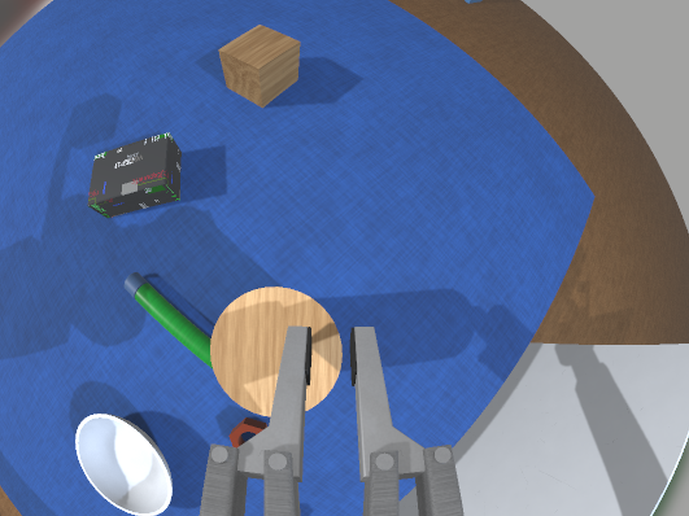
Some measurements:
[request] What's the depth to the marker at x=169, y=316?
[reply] 16.4 cm
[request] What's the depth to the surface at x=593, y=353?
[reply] 44.1 cm
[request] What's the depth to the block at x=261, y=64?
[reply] 17.8 cm
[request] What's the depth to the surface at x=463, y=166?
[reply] 24.4 cm
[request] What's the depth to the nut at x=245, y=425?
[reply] 15.9 cm
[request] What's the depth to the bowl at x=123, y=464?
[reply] 13.9 cm
